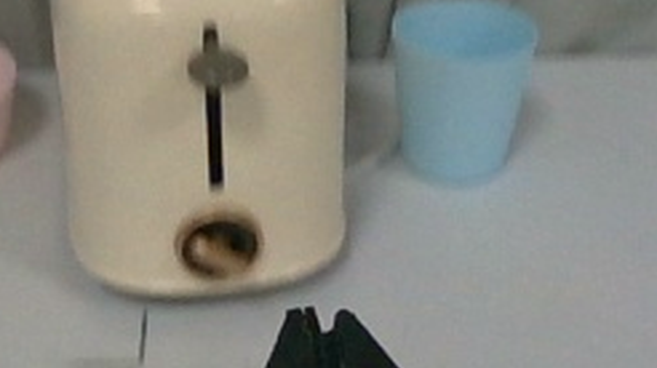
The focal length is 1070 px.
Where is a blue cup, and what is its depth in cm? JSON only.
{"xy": [460, 92], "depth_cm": 55.8}
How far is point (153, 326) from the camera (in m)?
0.495
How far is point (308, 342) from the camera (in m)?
0.092
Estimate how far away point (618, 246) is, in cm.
54.1
